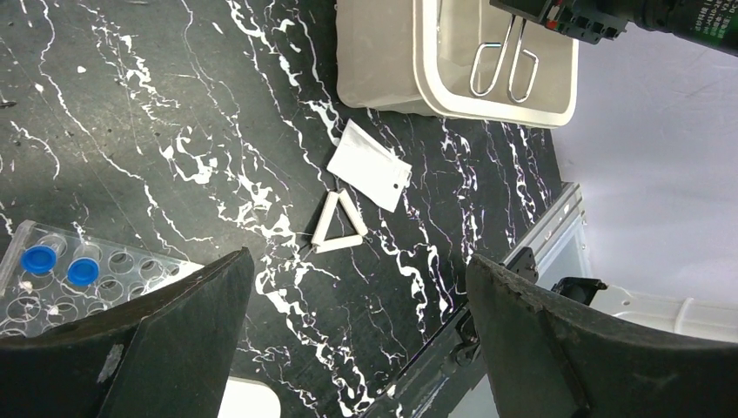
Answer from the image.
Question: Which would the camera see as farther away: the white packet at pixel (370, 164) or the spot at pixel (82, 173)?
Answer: The more distant is the white packet at pixel (370, 164).

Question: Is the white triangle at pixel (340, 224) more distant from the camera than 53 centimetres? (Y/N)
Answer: N

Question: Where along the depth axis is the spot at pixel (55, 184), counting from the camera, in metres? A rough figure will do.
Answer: Approximately 0.25 metres.

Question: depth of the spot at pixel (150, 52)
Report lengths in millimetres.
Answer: That's 272 millimetres.

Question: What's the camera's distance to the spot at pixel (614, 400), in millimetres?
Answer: The camera is 62 millimetres from the spot at pixel (614, 400).

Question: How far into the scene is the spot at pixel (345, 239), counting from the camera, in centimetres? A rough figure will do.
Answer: I'd say 38 centimetres.

